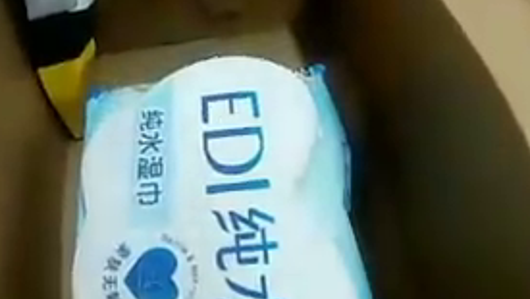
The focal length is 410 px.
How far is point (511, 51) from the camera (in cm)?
10.1
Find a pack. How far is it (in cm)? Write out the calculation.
Position in the image: (216, 259)
Edges: (72, 275), (361, 257)
Apparent span = sqrt((361 - 72)^2 + (275 - 257)^2) = 290 px
Actual span: about 7.5 cm
Distance = focal length * actual span / apparent span = 410 * 7.5 / 290 = 10.6 cm
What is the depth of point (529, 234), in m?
0.076
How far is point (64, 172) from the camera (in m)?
0.180
